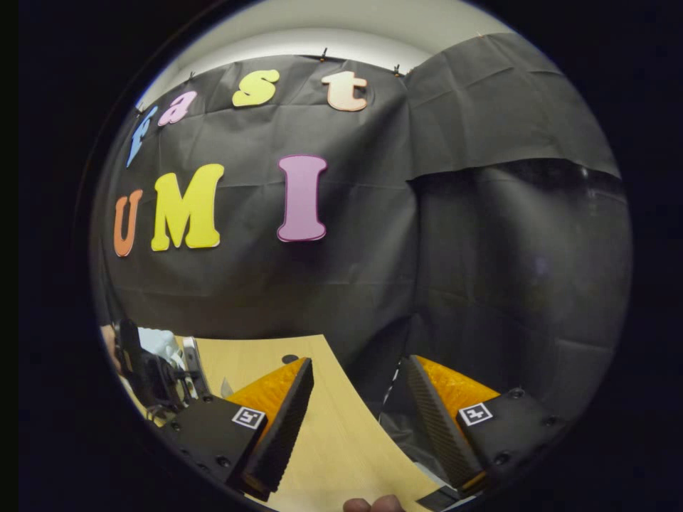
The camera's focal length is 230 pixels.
Tell me how much more distant the spot at pixel (379, 354) is than the spot at pixel (255, 318).
Options: 0.111 metres | 0.224 metres | 0.318 metres | 0.158 metres
0.158 metres
How far is the spot at pixel (353, 156) from me, looking through this camera?
Options: 1.173 metres | 0.763 metres | 0.497 metres
0.763 metres
Depth of the spot at pixel (198, 233) from the viewer?
Options: 0.959 metres | 0.647 metres
0.647 metres
depth from camera for the spot at pixel (234, 414)
Options: 0.028 metres | 0.013 metres | 0.060 metres
0.060 metres
Which is closer: the spot at pixel (230, 168), the spot at pixel (371, 306)?
Options: the spot at pixel (371, 306) | the spot at pixel (230, 168)
the spot at pixel (230, 168)
what's the real distance the spot at pixel (198, 233) to the spot at pixel (234, 414)
Options: 1.235 metres | 0.736 metres
0.736 metres
How far apart, point to point, are the spot at pixel (353, 156) and the spot at pixel (371, 306)?
Options: 0.339 metres | 1.121 metres | 0.617 metres
0.617 metres
